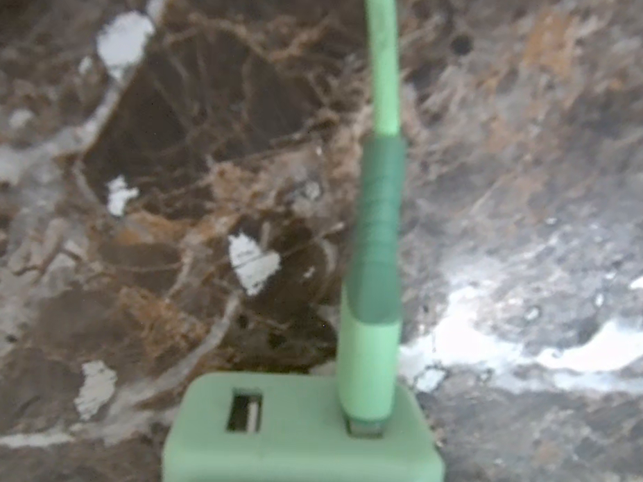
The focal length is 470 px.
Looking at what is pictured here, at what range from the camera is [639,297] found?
89mm

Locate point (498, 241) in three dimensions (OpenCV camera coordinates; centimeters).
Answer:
(3.1, 0.0, 8.5)

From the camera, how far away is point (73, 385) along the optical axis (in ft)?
0.280

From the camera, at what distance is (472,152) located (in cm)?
8.2

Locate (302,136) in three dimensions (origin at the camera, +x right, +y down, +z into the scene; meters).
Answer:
(-0.004, -0.016, 0.080)

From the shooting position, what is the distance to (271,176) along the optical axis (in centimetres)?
8.1

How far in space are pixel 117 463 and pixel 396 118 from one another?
0.267 ft

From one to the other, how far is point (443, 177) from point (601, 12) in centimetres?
3.3

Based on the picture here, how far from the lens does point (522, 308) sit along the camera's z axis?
3.46 inches

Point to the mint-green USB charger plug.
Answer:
(297, 476)

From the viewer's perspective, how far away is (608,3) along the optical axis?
7.9 centimetres

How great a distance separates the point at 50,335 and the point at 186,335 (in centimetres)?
2.6

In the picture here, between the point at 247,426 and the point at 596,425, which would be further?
the point at 596,425

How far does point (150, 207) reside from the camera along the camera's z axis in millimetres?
80

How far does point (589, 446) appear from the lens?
3.72 inches

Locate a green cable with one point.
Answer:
(384, 81)
